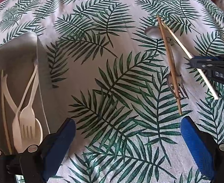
Q: Estimate the true distance between the point at (29, 77) and the palm-leaf tablecloth seen at (110, 19).
A: About 0.20 meters
Q: From the camera, how far is the pale chopstick seen at (181, 45)?
A: About 0.24 meters
Q: What is the distance between the camera and the palm-leaf tablecloth seen at (110, 19)?
A: About 0.28 meters
Q: Can you tell how far the point at (121, 6) is from the camera?
A: About 0.30 meters
Q: What is the distance between the pale chopstick seen at (181, 45) and the point at (121, 6), measured point to point?
A: About 0.18 meters
